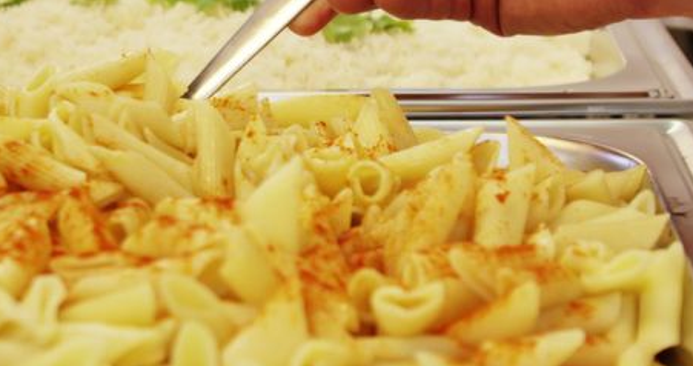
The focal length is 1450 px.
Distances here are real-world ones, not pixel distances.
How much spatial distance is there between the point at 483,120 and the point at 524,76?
0.21 metres

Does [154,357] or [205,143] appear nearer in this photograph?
[154,357]

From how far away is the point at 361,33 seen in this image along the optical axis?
174 cm

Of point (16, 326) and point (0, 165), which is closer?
point (16, 326)

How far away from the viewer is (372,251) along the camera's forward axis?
104 cm

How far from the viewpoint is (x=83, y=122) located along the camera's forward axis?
45.6 inches

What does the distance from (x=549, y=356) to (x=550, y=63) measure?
855mm

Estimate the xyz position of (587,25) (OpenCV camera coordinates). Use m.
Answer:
(0.22, -0.15, 1.37)

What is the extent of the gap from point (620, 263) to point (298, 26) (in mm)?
510

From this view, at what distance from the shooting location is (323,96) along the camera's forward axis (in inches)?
51.7

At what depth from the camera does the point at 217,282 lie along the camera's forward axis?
3.02 feet

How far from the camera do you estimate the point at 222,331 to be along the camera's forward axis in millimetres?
876

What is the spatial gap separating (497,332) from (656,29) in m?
0.93

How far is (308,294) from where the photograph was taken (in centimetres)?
91

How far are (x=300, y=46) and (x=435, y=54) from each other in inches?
6.2

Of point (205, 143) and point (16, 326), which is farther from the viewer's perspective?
point (205, 143)

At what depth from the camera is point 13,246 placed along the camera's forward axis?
36.3 inches

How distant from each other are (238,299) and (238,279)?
0.03m

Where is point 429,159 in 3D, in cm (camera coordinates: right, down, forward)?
(6, -2, 115)

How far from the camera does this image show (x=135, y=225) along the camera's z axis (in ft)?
3.29

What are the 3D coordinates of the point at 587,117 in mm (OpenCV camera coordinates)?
(234, -64, 1445)
